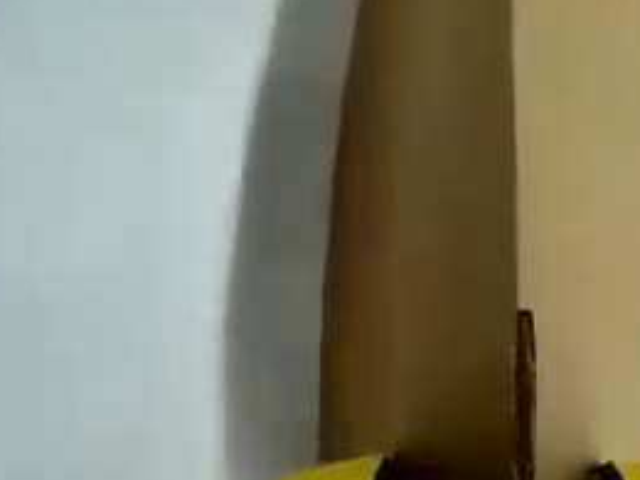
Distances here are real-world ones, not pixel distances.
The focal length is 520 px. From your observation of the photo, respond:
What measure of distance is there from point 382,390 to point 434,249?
42 millimetres

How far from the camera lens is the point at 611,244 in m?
0.125

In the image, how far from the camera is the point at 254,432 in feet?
0.561

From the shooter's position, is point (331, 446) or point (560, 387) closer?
point (560, 387)

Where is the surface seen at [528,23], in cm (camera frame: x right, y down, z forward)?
(5.3, -5.9, 12.4)

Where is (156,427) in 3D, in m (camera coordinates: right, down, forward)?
(-0.056, 0.058, 0.155)

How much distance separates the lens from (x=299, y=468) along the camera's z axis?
17.4cm

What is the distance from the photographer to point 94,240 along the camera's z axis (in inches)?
6.12

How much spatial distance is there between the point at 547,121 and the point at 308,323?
4.27 inches

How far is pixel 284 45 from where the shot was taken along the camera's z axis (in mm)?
198

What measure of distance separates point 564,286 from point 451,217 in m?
0.033

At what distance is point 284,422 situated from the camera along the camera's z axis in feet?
0.577

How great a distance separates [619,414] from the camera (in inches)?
4.53

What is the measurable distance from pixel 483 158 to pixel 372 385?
7.1 centimetres

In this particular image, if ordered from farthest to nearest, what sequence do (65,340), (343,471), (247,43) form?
(247,43)
(65,340)
(343,471)

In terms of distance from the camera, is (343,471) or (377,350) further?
(377,350)

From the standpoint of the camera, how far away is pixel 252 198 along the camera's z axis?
0.604ft

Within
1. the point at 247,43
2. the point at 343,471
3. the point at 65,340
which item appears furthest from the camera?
the point at 247,43

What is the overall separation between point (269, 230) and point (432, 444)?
0.314ft

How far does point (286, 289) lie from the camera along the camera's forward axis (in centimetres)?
18.5

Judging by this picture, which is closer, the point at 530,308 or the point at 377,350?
the point at 530,308

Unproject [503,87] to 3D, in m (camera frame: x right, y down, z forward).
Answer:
(0.044, -0.038, 0.120)

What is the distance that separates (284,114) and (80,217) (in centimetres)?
8.5
